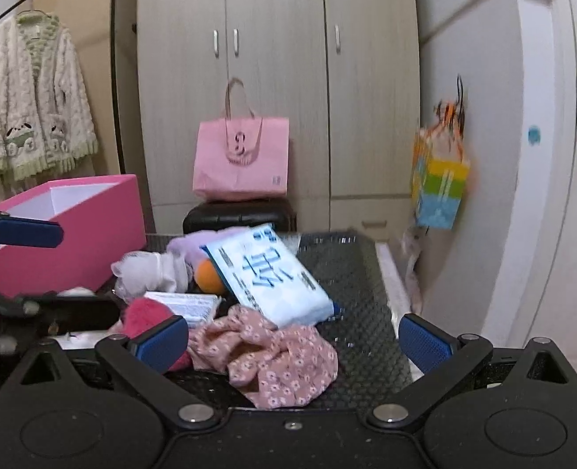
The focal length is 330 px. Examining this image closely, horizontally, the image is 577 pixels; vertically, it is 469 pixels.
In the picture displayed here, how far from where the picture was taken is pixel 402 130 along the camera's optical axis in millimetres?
1133

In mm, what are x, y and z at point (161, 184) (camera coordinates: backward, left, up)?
(-1205, 490, 194)

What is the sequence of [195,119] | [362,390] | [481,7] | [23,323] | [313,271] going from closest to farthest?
1. [23,323]
2. [362,390]
3. [313,271]
4. [481,7]
5. [195,119]

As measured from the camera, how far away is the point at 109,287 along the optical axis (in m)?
0.36

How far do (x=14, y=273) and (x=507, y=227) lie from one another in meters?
0.80

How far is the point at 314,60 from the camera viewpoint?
1044 mm

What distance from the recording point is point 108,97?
1171mm

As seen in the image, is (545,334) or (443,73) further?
(443,73)

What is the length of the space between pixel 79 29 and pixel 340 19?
3.721 ft

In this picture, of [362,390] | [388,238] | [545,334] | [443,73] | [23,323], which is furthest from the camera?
[388,238]

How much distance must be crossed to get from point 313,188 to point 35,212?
3.111ft

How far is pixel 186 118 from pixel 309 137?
1.489 ft

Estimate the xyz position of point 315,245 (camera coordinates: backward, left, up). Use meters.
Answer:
(-0.439, -0.036, -0.014)

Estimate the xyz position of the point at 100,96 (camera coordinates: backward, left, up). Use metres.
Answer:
(-1.166, 0.807, 0.600)

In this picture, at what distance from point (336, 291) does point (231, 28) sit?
106.1cm

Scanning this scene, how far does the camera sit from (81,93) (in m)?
1.06

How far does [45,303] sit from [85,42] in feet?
5.02

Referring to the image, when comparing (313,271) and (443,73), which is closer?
(313,271)

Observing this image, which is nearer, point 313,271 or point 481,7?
point 313,271

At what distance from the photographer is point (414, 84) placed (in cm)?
106.7

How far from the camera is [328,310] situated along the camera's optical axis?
0.29m

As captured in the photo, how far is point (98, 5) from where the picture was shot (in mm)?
1003

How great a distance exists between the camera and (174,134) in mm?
1136
